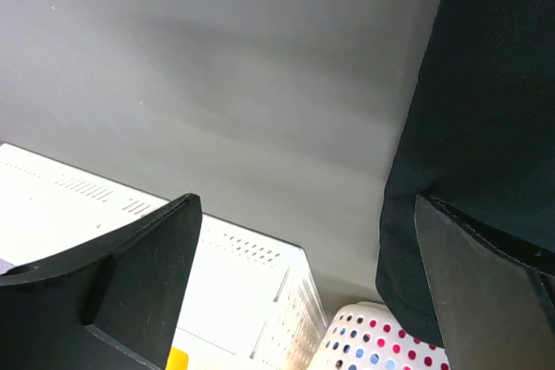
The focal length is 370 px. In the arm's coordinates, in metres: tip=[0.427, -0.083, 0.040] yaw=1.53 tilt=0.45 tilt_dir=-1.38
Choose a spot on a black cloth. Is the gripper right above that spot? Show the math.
Black cloth: pixel (500, 139)
Where the gripper would land: (326, 162)
Gap right in the picture: about 0.054 m
Gap up in the picture: about 0.046 m
Picture right, in the arm's axes = (cos(yaw), sin(yaw)) = (cos(1.53), sin(1.53)) = (0.041, 0.999)
Picture up, in the arm's axes = (-sin(yaw), cos(yaw)) = (-0.999, 0.041)
Move = gap right * picture right + gap up * picture up = 0.054 * (0.041, 0.999) + 0.046 * (-0.999, 0.041) = (-0.044, 0.056) m
New position = tip + move = (0.427, -0.083) + (-0.044, 0.056) = (0.383, -0.027) m
Length of the move = sqrt((-0.044)^2 + 0.056^2) = 0.071 m
Lined up (within 0.02 m)? 0.071 >= 0.02, so no
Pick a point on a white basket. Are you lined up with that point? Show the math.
White basket: pixel (365, 345)
Where the gripper would land: (326, 162)
Gap right in the picture: about 0.052 m
Gap up in the picture: about -0.169 m
Picture right, in the arm's axes = (cos(yaw), sin(yaw)) = (cos(1.53), sin(1.53)) = (0.041, 0.999)
Picture up, in the arm's axes = (-sin(yaw), cos(yaw)) = (-0.999, 0.041)
Move = gap right * picture right + gap up * picture up = 0.052 * (0.041, 0.999) + (-0.169) * (-0.999, 0.041) = (0.171, 0.045) m
New position = tip + move = (0.427, -0.083) + (0.171, 0.045) = (0.598, -0.038) m
Length of the move = sqrt(0.171^2 + 0.045^2) = 0.177 m
Lined up (within 0.02 m)? 0.177 >= 0.02, so no
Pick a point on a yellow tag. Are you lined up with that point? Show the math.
Yellow tag: pixel (181, 365)
Where the gripper would land: (326, 162)
Gap right in the picture: about -0.088 m
Gap up in the picture: about -0.248 m
Picture right, in the arm's axes = (cos(yaw), sin(yaw)) = (cos(1.53), sin(1.53)) = (0.041, 0.999)
Picture up, in the arm's axes = (-sin(yaw), cos(yaw)) = (-0.999, 0.041)
Move = gap right * picture right + gap up * picture up = -0.088 * (0.041, 0.999) + (-0.248) * (-0.999, 0.041) = (0.244, -0.098) m
New position = tip + move = (0.427, -0.083) + (0.244, -0.098) = (0.671, -0.181) m
Length of the move = sqrt(0.244^2 + (-0.098)^2) = 0.263 m
Lined up (within 0.02 m)? 0.263 >= 0.02, so no
